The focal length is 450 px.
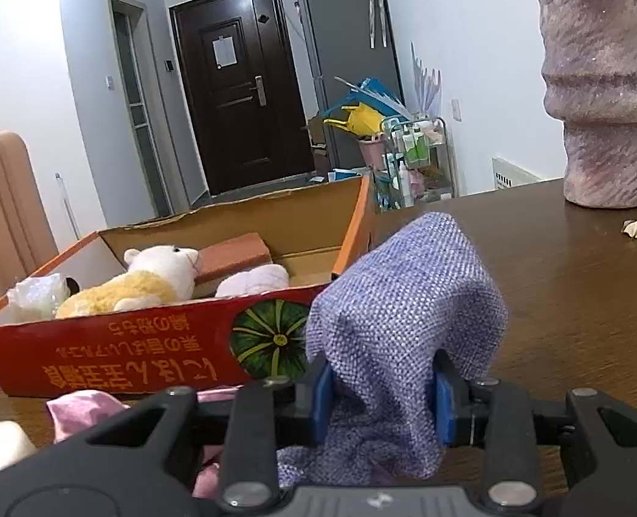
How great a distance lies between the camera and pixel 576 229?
1.241ft

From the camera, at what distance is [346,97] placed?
2629mm

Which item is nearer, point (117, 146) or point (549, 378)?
point (549, 378)

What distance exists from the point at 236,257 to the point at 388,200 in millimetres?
1997

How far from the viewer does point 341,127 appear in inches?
109.11

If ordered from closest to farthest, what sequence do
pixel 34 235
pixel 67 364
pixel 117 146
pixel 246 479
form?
pixel 246 479, pixel 67 364, pixel 34 235, pixel 117 146

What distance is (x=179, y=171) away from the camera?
13.455 ft

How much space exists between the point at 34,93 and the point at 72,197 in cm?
73.5

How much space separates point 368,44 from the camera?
8.914 feet

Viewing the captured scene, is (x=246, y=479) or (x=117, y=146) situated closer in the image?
(x=246, y=479)

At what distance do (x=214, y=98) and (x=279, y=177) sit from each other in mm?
1113

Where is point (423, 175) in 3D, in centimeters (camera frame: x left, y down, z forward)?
(-46.8, -37.7, 198.1)

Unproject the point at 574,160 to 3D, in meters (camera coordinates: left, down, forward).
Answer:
(-0.270, -0.106, 0.419)

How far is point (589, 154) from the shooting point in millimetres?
396

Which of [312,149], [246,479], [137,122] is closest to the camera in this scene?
[246,479]

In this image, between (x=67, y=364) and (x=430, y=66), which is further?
(x=430, y=66)

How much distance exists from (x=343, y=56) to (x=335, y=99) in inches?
11.69

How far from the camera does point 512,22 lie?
974 millimetres

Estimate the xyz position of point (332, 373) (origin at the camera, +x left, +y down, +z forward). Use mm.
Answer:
(-3, 31, 119)

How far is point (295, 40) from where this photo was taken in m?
4.248

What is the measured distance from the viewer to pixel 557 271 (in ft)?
1.035

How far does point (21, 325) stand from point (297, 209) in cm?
28.2

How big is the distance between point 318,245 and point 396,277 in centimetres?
33.2
